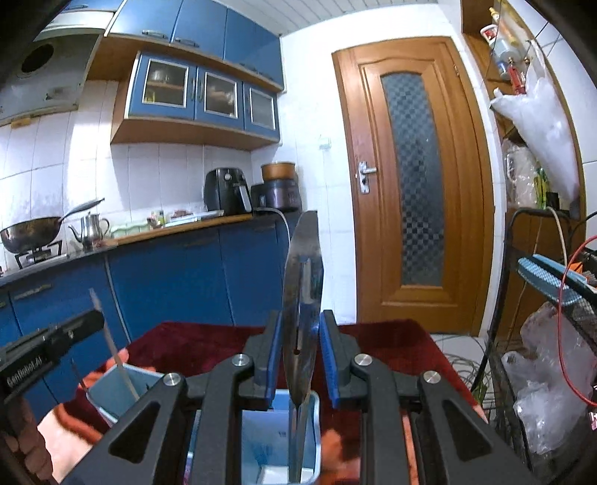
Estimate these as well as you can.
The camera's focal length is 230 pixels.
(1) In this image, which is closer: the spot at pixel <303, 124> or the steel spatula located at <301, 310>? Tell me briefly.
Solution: The steel spatula located at <301, 310>.
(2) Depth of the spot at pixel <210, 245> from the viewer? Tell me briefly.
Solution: Approximately 84.5 cm.
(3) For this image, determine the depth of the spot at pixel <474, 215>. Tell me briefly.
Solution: Approximately 96.1 cm.
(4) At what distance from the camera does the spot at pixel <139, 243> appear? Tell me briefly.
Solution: That's 59.1 cm.
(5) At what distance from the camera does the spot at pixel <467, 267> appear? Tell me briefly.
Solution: 103.5 cm.
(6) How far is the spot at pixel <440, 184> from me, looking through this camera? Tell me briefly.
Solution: 102.2 cm.
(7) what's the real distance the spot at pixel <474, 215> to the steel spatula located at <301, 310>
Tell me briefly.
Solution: Looks like 130.6 cm.
